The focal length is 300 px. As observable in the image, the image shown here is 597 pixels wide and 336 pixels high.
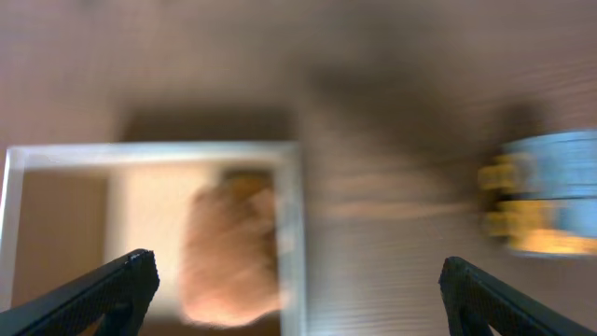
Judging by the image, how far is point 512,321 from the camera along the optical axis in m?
0.067

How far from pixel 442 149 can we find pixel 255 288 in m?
0.220

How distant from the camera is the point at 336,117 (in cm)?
30.3

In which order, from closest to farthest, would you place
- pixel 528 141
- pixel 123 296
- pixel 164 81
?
pixel 123 296
pixel 528 141
pixel 164 81

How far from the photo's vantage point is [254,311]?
0.195 meters

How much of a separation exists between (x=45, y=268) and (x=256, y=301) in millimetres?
153

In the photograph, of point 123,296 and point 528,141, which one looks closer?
point 123,296

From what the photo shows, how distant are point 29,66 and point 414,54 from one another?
0.402 meters

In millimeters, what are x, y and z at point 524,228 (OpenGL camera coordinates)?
(188, -50, -246)

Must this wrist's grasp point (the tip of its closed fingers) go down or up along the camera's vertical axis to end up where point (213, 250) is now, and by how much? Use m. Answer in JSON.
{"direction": "down", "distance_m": 0.023}

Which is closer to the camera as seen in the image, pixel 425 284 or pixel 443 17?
pixel 425 284

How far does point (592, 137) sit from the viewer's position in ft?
0.743

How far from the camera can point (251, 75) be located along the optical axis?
310 mm

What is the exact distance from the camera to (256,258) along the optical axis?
20.4 centimetres

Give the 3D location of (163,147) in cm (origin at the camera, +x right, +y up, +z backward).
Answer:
(-13.1, 1.9, -30.0)

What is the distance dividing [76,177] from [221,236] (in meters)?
0.154

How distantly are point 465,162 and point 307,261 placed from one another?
0.181 m

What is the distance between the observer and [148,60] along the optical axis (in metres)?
0.314

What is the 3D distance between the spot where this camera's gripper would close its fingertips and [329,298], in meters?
0.206

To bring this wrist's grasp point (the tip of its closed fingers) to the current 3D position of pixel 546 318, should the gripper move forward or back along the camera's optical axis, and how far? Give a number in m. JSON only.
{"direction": "back", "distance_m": 0.033}

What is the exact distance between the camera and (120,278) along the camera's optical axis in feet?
0.258

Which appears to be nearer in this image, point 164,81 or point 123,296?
point 123,296

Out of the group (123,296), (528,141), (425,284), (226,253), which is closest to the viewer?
(123,296)

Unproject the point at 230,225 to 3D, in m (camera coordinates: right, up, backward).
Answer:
(-0.047, -0.042, -0.219)

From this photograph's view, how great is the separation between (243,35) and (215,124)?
10.0 centimetres

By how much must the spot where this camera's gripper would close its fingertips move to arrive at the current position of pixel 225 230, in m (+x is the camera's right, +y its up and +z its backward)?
(-0.050, -0.010, -0.122)

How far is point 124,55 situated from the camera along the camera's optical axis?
1.033 feet
